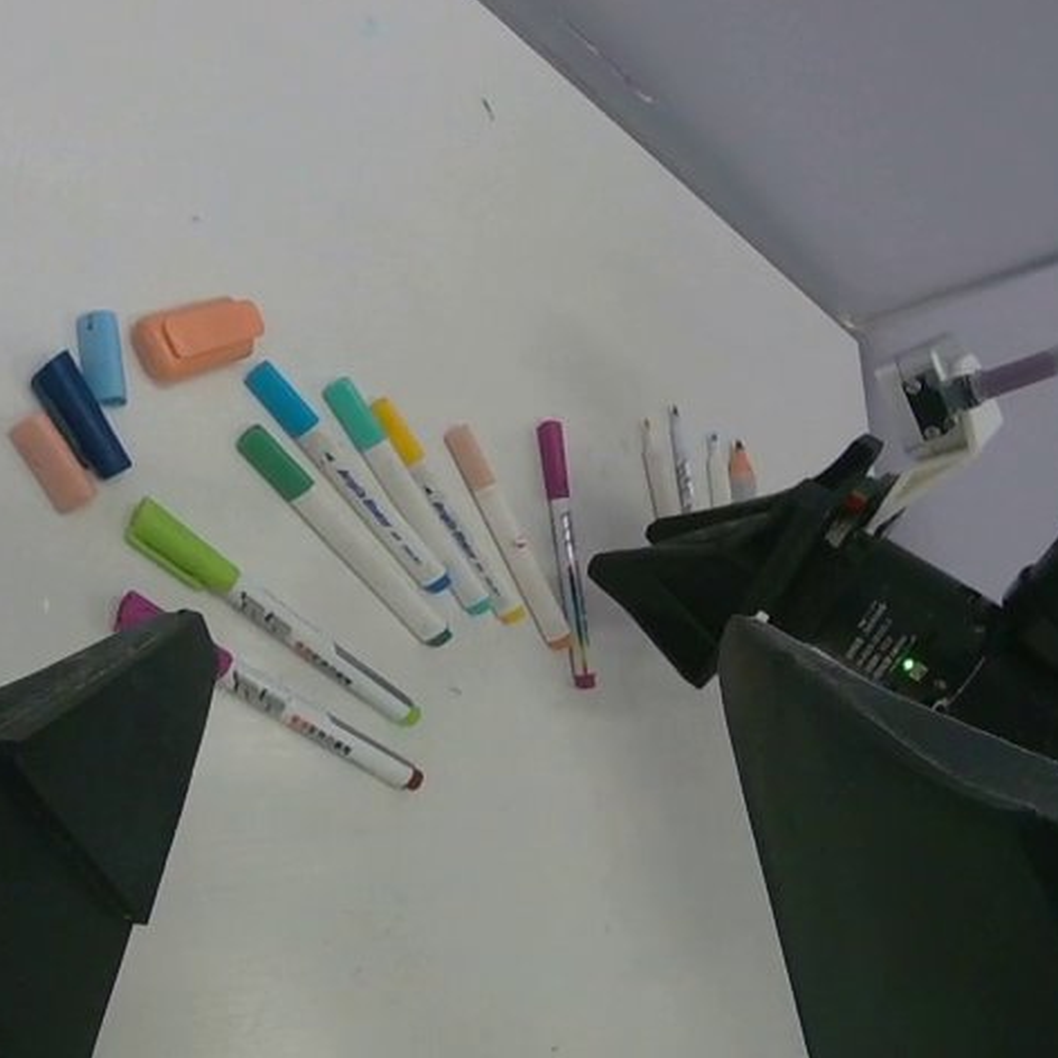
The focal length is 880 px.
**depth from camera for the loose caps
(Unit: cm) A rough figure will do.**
30

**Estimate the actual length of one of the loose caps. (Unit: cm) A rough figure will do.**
5

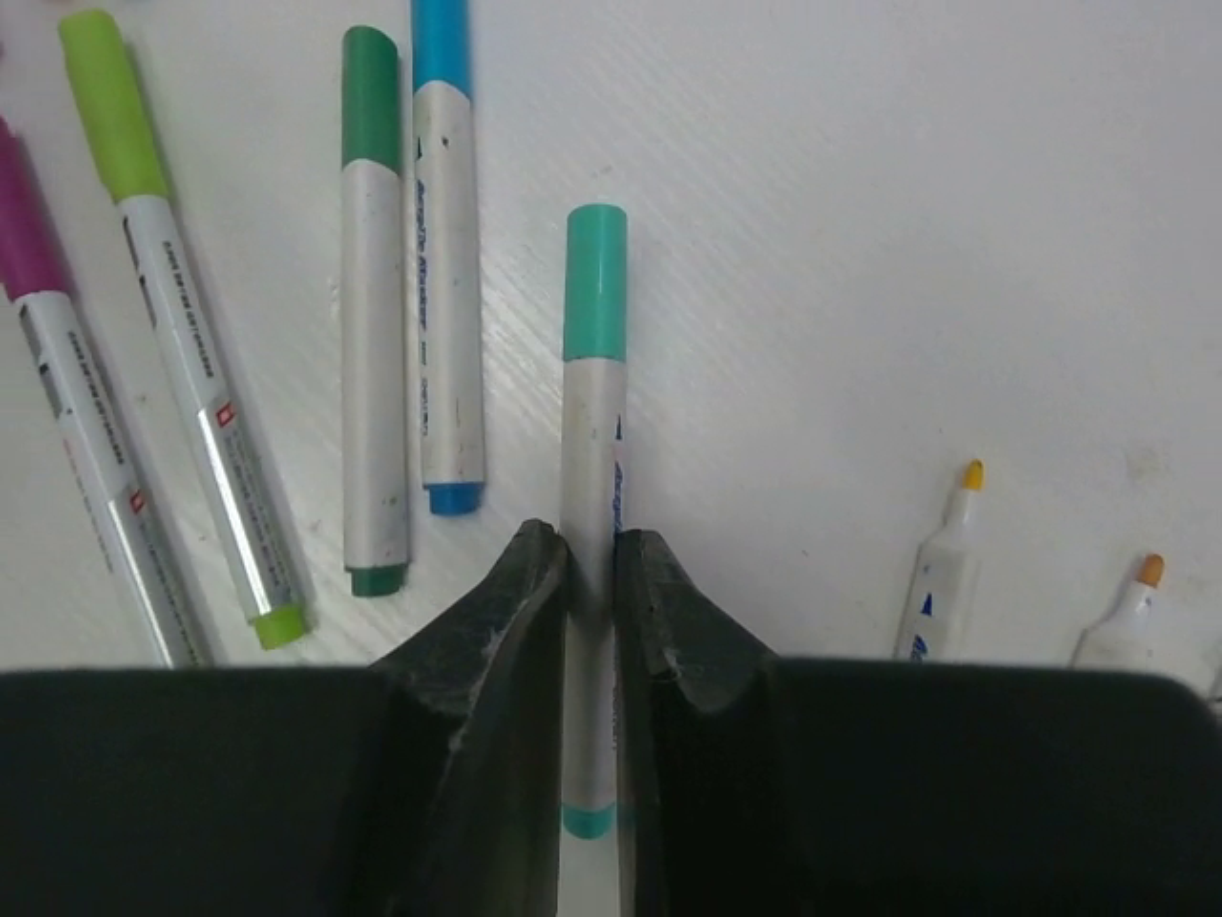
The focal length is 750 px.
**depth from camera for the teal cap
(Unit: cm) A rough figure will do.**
14

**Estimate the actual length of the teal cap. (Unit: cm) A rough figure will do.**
3

